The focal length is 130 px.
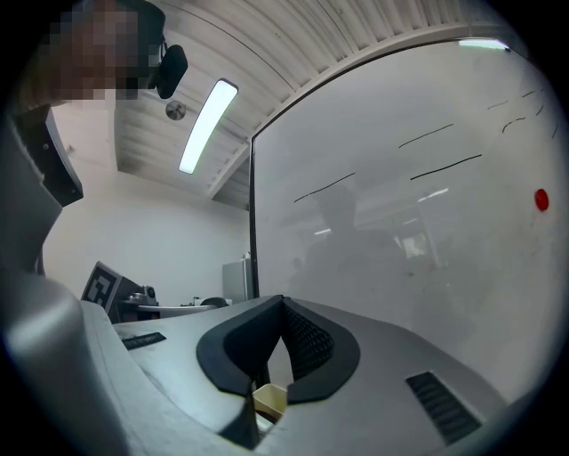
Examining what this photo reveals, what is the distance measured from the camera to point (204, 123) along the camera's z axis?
0.99 meters

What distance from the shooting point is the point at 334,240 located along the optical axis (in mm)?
205

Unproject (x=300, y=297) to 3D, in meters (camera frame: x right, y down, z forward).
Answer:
(0.027, 0.124, 0.219)

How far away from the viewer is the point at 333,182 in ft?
0.74

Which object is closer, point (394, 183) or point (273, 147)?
point (394, 183)

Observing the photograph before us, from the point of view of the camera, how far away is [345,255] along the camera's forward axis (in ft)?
0.62

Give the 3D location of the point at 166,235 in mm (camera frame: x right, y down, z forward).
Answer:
(-1917, 150, 1755)

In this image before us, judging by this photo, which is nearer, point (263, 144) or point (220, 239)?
point (263, 144)

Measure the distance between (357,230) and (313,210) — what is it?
8.6 cm

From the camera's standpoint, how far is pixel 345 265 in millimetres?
186

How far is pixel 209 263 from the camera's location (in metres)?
2.10

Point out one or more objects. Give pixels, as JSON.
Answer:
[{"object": "box", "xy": [269, 401]}]

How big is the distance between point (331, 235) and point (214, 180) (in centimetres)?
267.0

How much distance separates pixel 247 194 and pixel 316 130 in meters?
2.85

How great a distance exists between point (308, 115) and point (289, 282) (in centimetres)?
42.0

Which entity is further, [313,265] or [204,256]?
[204,256]

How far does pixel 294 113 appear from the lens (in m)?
0.35

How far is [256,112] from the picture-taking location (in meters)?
1.36
